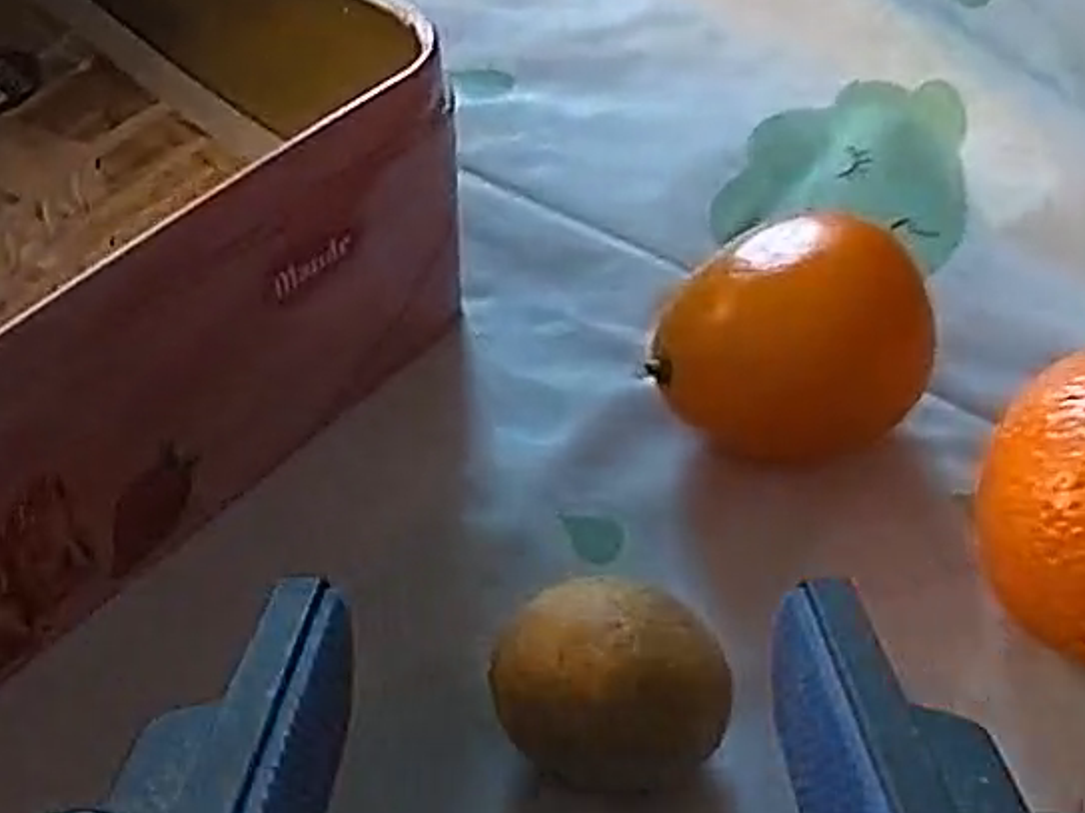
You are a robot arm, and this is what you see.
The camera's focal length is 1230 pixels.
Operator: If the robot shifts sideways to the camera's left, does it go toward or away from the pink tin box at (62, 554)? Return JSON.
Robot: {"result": "toward"}
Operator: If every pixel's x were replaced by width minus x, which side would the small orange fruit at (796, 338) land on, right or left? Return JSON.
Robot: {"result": "left"}
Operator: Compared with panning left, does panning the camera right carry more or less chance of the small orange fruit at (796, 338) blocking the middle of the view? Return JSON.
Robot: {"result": "more"}
